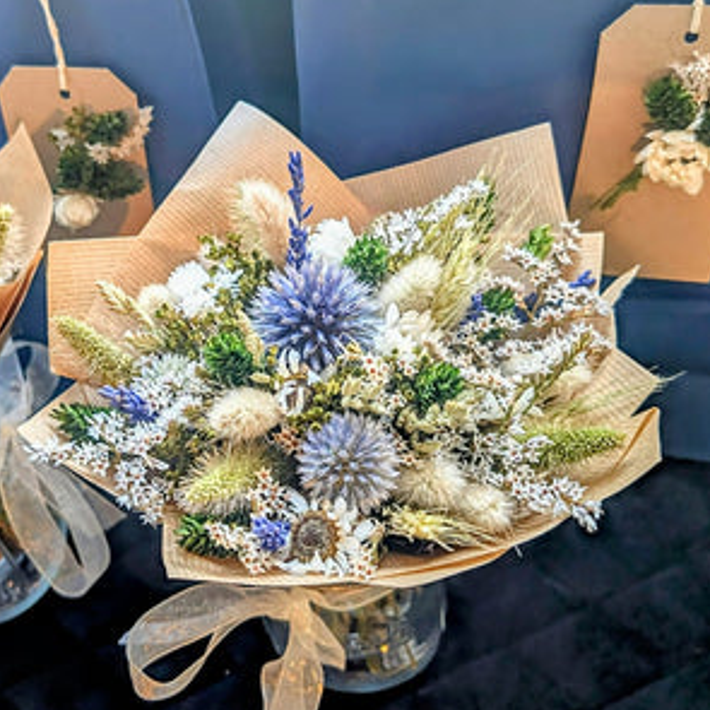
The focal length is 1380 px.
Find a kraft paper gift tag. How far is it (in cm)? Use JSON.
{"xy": [626, 126], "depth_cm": 54.9}
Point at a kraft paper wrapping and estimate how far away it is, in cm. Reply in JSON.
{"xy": [359, 205], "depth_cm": 55.3}
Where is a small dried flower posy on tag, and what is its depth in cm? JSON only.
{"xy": [696, 121], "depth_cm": 52.8}
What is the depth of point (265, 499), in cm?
47.5
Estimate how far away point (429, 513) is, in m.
0.475
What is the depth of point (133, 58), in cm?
59.6
